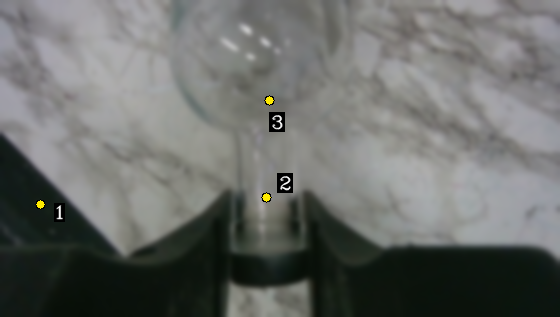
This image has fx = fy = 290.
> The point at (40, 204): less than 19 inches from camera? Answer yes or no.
yes
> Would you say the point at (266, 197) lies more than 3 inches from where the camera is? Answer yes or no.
yes
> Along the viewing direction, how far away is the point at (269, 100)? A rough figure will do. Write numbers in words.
five inches
